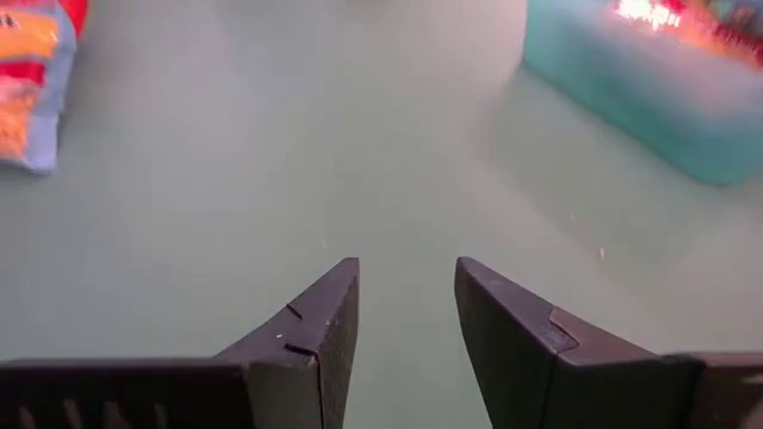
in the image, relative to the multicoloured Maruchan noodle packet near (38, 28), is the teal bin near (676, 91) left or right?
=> right
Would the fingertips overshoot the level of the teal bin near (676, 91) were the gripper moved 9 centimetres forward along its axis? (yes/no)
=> no
